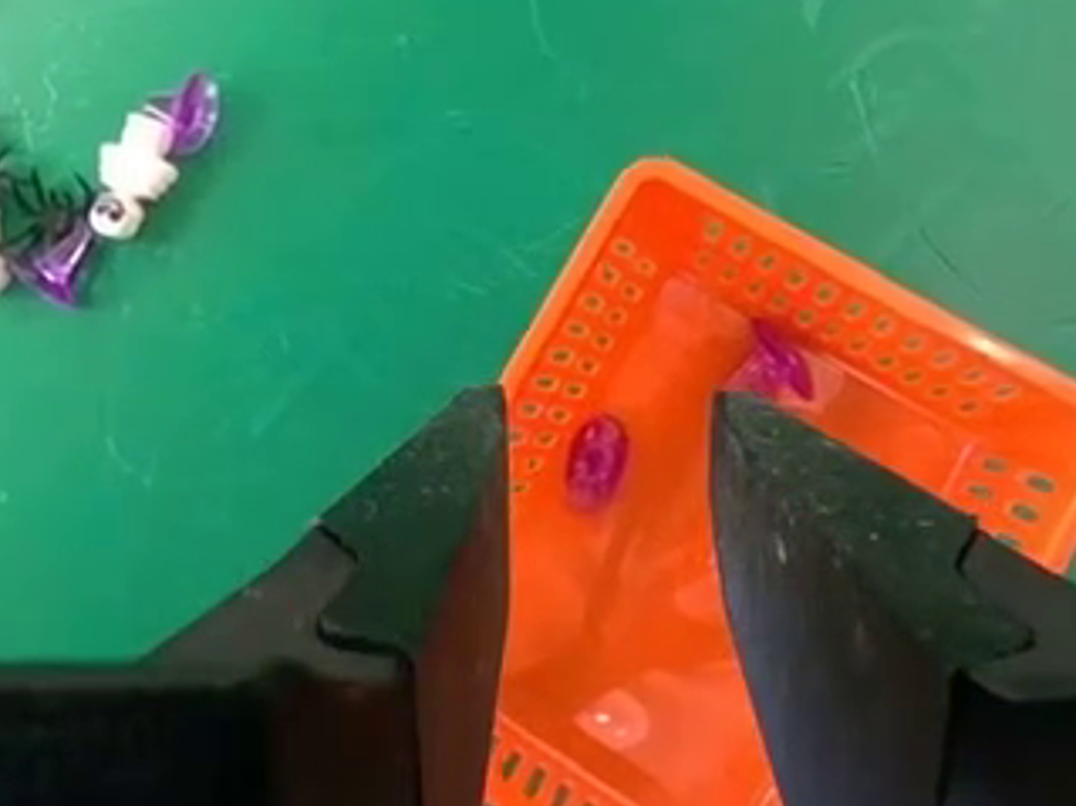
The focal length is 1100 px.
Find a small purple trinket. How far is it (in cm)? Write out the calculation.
Pixel: (595, 460)
Edges: (597, 416), (597, 510)
Size in pixels = 510 − 416 = 94 px
Real size ≈ 2.4 cm
Distance = focal length × real size ÷ size in pixels = 1100 × 2.4 ÷ 94 = 28.1 cm
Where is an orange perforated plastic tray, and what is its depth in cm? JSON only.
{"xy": [625, 763], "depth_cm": 27.1}
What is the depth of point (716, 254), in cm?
25.2
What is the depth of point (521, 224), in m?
0.29
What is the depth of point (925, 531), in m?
0.07
